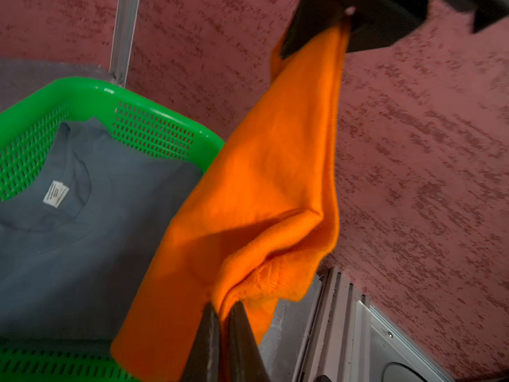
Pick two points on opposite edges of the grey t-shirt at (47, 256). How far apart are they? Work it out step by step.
True size ≈ 26.3 cm
Opposite edges: (4, 336), (111, 138)
Size in pixels = √((111 − 4)² + (336 − 138)²) = 225 px
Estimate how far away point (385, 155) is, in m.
0.35
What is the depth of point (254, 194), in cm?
12.3
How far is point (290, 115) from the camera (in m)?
0.12
